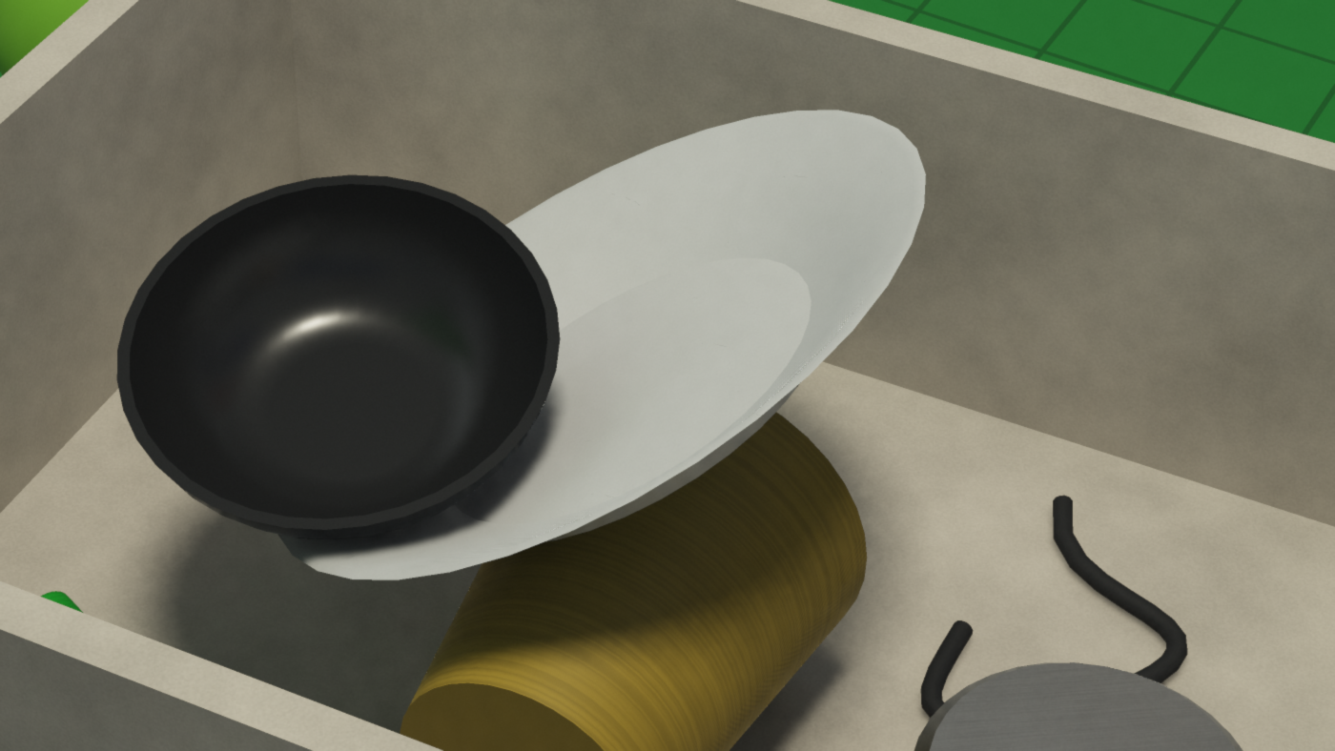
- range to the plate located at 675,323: 71.4 centimeters.
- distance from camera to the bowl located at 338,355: 72.0 centimeters.
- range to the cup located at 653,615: 66.1 centimeters.
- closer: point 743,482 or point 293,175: Point 743,482.
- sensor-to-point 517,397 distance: 69.6 centimeters.
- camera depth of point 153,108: 79.9 centimeters.
